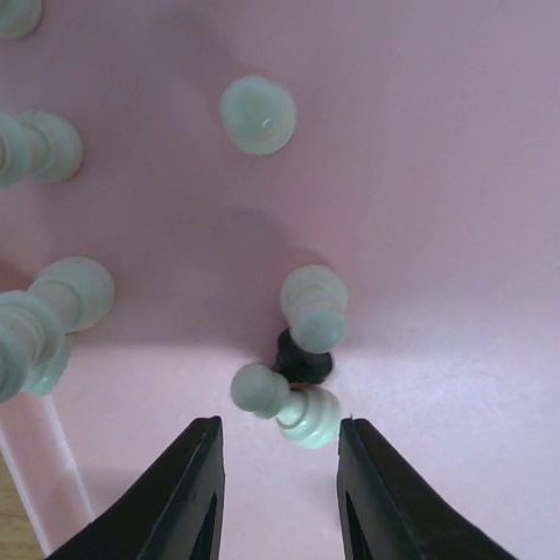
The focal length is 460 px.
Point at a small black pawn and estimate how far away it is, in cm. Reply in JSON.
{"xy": [300, 366], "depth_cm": 11.9}
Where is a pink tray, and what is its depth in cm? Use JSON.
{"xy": [466, 168], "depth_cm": 10.9}
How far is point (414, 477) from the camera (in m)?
0.067
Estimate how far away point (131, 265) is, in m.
0.116
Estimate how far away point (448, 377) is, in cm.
12.4
